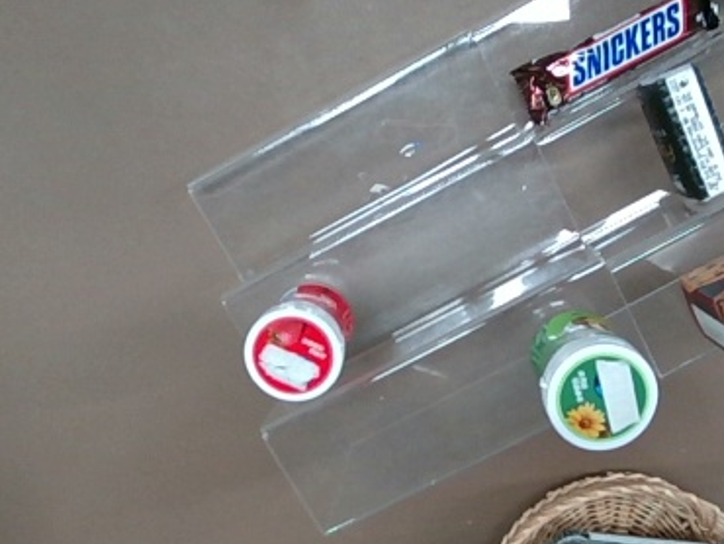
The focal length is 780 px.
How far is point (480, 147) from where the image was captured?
1.833 feet

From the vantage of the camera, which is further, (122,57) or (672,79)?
(122,57)

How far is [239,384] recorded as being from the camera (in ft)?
2.006

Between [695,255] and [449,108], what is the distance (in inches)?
8.35

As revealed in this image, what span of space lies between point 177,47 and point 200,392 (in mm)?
253

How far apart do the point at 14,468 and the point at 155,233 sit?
8.87 inches

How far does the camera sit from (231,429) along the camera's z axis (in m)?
0.617

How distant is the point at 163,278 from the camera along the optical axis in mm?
602

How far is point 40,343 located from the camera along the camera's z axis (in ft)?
2.035

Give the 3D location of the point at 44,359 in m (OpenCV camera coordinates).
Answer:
(-0.240, 0.068, 0.622)

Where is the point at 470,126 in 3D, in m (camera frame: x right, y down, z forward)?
(0.078, -0.104, 0.559)

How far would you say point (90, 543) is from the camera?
64.8 centimetres

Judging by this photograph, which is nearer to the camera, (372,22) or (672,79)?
(672,79)

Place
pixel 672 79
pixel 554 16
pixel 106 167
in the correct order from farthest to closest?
1. pixel 106 167
2. pixel 554 16
3. pixel 672 79

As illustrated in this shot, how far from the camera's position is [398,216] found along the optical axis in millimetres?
571

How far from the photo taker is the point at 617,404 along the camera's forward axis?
1.165ft

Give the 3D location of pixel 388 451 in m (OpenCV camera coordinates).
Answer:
(0.018, 0.123, 0.528)

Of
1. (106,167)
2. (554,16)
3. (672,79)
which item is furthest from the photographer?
(106,167)

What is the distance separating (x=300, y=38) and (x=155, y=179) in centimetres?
14.6

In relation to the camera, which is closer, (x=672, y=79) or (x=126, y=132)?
(x=672, y=79)

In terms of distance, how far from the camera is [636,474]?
583 mm

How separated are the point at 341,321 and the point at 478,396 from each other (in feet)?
0.357

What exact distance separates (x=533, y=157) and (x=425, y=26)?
11.8 centimetres
